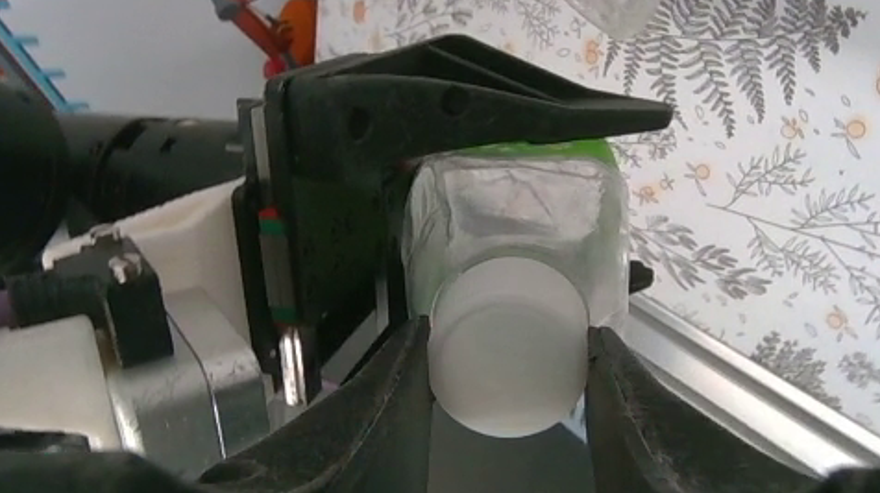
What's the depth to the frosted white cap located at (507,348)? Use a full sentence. From the viewpoint of this photo, the frosted white cap located at (507,348) is 0.137 m away.
